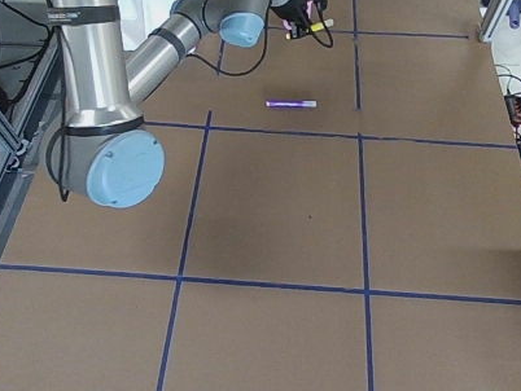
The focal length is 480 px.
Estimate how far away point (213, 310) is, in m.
0.99
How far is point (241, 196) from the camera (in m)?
1.14
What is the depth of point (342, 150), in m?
1.22
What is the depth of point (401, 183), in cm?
116.5
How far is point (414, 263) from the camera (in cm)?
104.6
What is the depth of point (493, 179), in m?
1.17
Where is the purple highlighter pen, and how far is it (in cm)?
(272, 102), 129.7 cm
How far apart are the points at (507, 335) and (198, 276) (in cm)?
64.0
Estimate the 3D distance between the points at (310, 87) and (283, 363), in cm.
72.3
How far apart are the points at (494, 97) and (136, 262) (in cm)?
102.2
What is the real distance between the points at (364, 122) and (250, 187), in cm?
35.9
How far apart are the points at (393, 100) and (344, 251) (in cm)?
47.2
